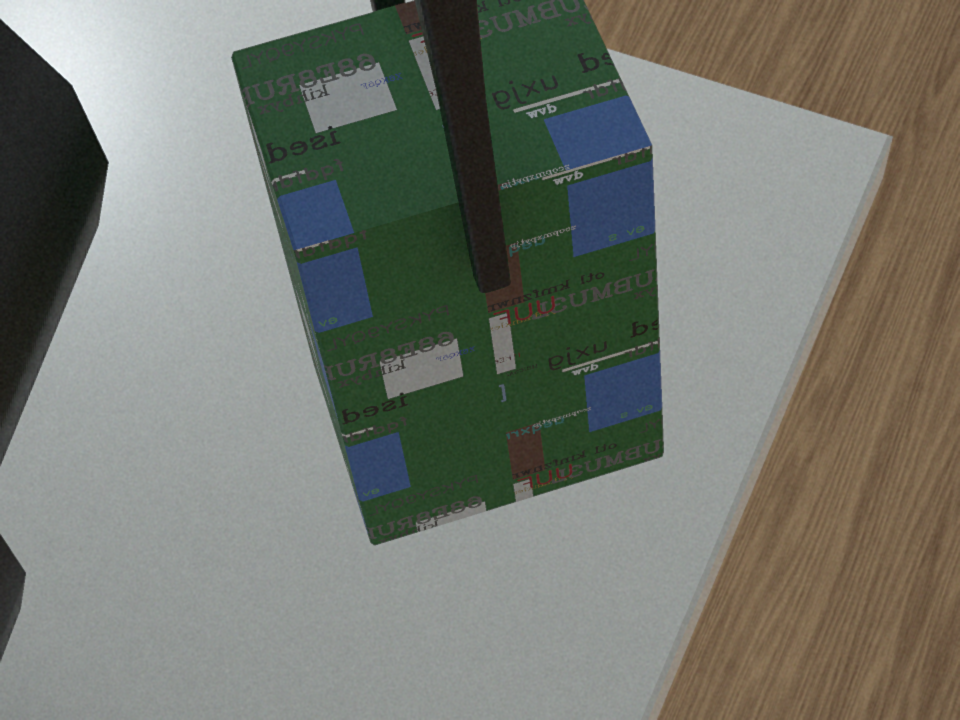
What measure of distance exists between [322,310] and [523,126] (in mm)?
59

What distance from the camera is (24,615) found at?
749 millimetres

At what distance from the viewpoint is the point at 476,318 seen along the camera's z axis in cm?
48.1

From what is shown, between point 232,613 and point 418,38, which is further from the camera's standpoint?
point 232,613

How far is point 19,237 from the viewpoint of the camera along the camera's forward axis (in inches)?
15.79

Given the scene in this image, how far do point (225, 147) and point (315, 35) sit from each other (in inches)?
16.13

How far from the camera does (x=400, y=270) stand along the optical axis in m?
0.46

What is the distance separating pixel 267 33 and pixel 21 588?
39.7 cm

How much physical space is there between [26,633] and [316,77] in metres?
0.34

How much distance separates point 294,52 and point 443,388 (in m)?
0.09

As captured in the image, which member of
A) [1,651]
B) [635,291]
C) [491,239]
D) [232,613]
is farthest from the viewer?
[232,613]

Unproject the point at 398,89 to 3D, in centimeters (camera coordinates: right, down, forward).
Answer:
(-1.8, -5.9, 46.8)

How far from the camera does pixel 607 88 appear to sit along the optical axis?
0.46 meters

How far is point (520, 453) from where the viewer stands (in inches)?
20.87

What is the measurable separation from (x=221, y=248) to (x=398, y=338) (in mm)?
384

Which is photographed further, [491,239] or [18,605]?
[18,605]

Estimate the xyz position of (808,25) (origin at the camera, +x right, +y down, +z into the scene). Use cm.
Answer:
(33.5, -34.2, 217.9)

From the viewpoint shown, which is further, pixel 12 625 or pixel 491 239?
pixel 12 625

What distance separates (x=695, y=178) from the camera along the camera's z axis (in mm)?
876

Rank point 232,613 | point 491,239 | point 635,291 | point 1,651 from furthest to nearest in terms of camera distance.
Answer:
point 232,613 > point 1,651 > point 635,291 > point 491,239

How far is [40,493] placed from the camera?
2.559 feet

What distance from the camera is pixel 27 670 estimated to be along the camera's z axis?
0.74m

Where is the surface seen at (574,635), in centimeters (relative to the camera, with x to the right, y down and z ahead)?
(3.3, 9.6, 74.7)
